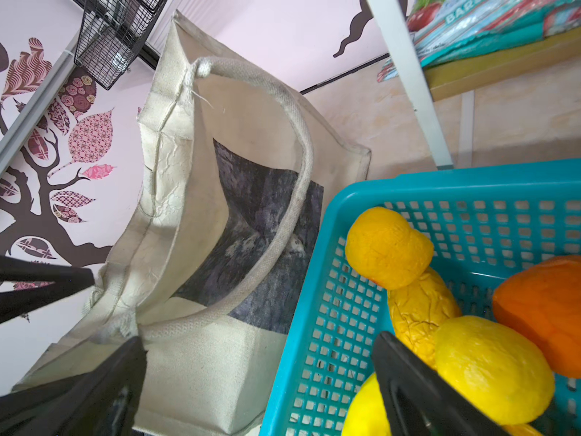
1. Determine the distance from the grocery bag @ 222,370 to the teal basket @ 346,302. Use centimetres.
13.3
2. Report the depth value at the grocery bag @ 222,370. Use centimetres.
22.8
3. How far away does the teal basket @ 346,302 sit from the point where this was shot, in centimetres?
25.4
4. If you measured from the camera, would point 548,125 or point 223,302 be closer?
point 223,302
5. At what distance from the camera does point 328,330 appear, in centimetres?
23.9
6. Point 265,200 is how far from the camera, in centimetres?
26.6
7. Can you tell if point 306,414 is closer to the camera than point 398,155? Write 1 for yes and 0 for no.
1
